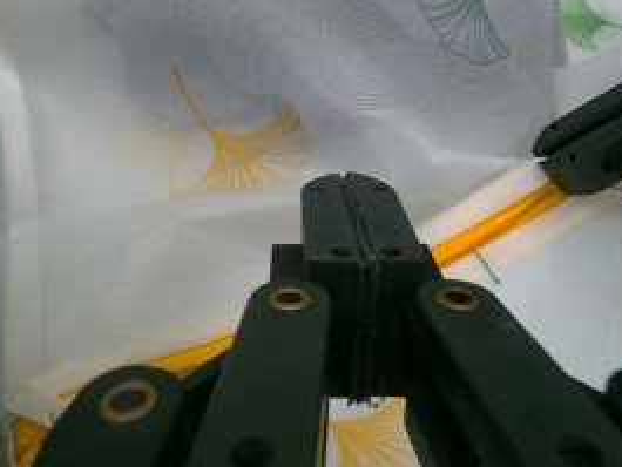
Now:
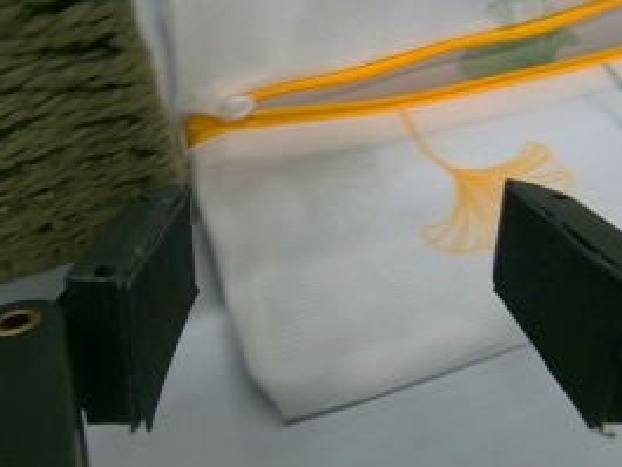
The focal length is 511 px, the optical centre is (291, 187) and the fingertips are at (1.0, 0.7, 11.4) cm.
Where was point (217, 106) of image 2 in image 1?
[48, 412]
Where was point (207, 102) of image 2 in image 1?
[40, 403]
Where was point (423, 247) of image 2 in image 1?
out of view
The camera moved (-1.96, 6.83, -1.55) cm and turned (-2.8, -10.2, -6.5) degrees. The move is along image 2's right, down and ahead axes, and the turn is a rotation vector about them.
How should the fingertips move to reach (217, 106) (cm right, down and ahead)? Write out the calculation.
Same point in image 1: (48, 412)
Lens distortion: small
With the camera's turn undone = (48, 412) rotated by (2.8, 10.2, 6.5) degrees = (135, 348)
Shift in y = 348 − 106 = 242 px
Pixels from centre = 348 − 187 = 161 px
Depth = (focal length × move down − pixels from centre × move ahead) / shift = (511 × 6.83 − 161 × (-1.55)) / 242 = (3490.13 − (-249.55)) / 242 = 3739.68 / 242 = 15.5 cm
Right of the camera = (x − centre x) × depth / focal length = (217 − 291) × 15.5 / 511 = -2.2 cm
Down from the camera = (y − centre y) × depth / focal length = (106 − 187) × 15.5 / 511 = -2.5 cm
Offset = (right, down, depth) − fingertips = (-2.2, -2.5, 15.5) − (1.0, 0.7, 11.4) = (-3.2, -3.2, 4.1) cm
Is that point where the fingertips would close? no
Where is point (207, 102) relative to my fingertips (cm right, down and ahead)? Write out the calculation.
Same point in image 1: (40, 403)
Lens distortion: small
With the camera's turn undone = (40, 403) rotated by (2.8, 10.2, 6.5) degrees = (129, 338)
Shift in y = 338 − 102 = 236 px
Pixels from centre = 338 − 187 = 151 px
Depth = (focal length × move down − pixels from centre × move ahead) / shift = (511 × 6.83 − 151 × (-1.55)) / 236 = (3490.13 − (-234.05)) / 236 = 3724.18 / 236 = 15.8 cm
Right of the camera = (x − centre x) × depth / focal length = (207 − 291) × 15.8 / 511 = -2.6 cm
Down from the camera = (y − centre y) × depth / focal length = (102 − 187) × 15.8 / 511 = -2.6 cm
Offset = (right, down, depth) − fingertips = (-2.6, -2.6, 15.8) − (1.0, 0.7, 11.4) = (-3.6, -3.3, 4.4) cm
Is that point where the fingertips would close? no
